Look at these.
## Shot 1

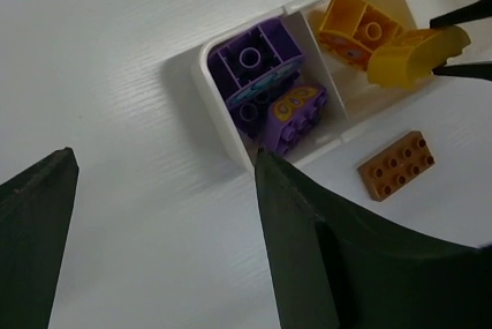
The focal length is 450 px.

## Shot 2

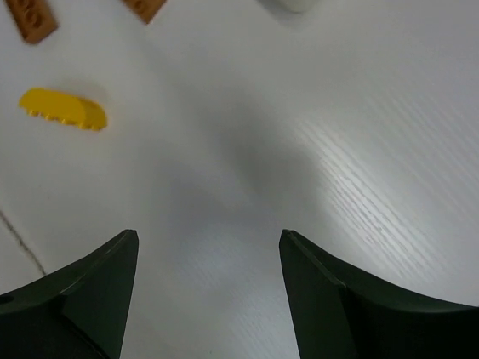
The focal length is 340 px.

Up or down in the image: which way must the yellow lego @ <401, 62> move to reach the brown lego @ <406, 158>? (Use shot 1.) down
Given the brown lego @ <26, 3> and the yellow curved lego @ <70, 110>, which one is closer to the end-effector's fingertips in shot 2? yellow curved lego
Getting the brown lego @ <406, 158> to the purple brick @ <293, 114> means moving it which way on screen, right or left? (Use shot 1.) left
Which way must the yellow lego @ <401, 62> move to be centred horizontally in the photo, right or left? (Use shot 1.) left
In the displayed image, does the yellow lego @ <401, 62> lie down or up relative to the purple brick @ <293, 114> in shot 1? up
